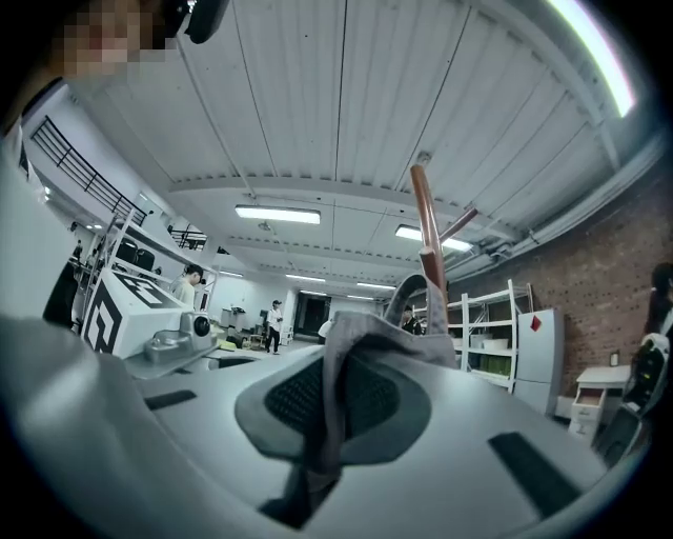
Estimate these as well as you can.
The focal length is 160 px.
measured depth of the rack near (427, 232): 24.8 centimetres
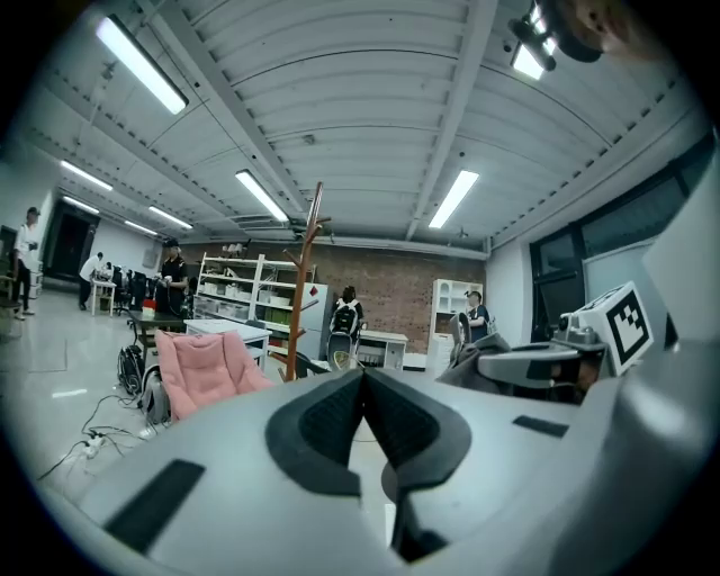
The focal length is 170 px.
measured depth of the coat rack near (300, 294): 62.7 centimetres
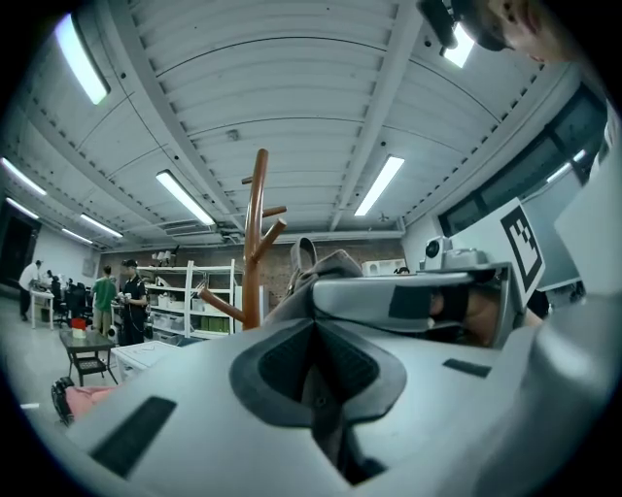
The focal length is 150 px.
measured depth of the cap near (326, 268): 10.2 centimetres
